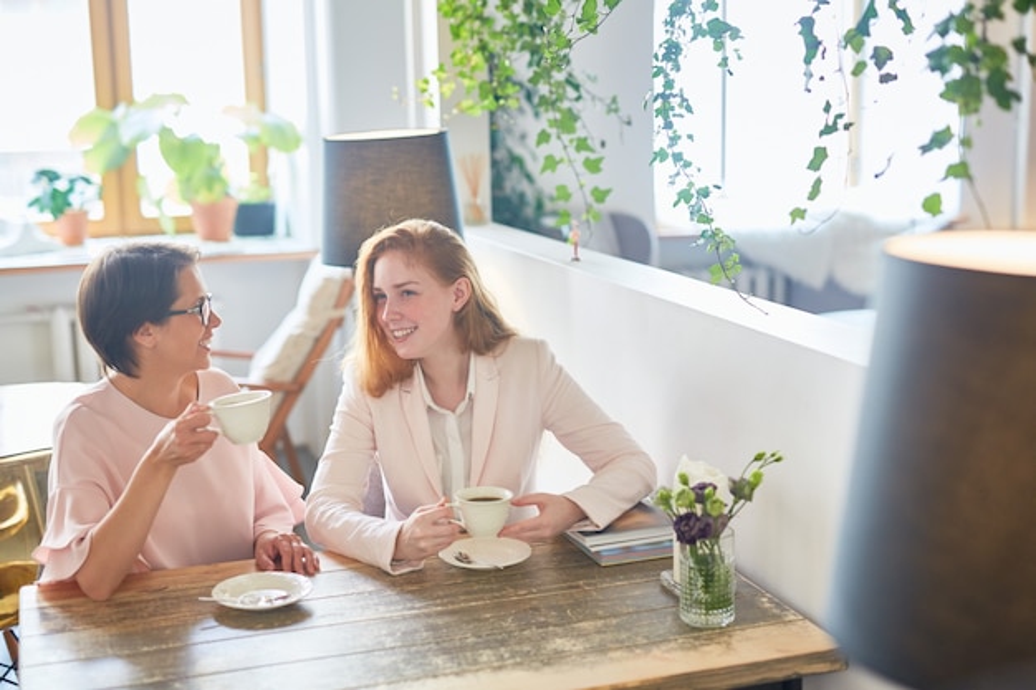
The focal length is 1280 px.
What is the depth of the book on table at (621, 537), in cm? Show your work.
Edges: (567, 537), (671, 523)
Real size ≈ 18.7 cm
Size in the image = √((671 − 567)² + (537 − 523)²) = 105 px
Depth = focal length × real size / size in the image = 1280 × 18.7 / 105 = 228.0 cm
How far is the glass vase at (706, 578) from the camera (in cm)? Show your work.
Edges: (704, 539), (708, 628)
Real size ≈ 13.6 cm
Size in the image = √((708 − 704)² + (628 − 539)²) = 89 px
Depth = focal length × real size / size in the image = 1280 × 13.6 / 89 = 195.6 cm
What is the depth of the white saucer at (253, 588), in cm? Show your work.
Edges: (211, 590), (311, 590)
Real size ≈ 16.4 cm
Size in the image = 311 − 211 = 100 px
Depth = focal length × real size / size in the image = 1280 × 16.4 / 100 = 209.9 cm
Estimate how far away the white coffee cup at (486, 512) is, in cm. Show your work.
Edges: (453, 505), (512, 505)
Real size ≈ 10.1 cm
Size in the image = 512 − 453 = 59 px
Depth = focal length × real size / size in the image = 1280 × 10.1 / 59 = 219.1 cm
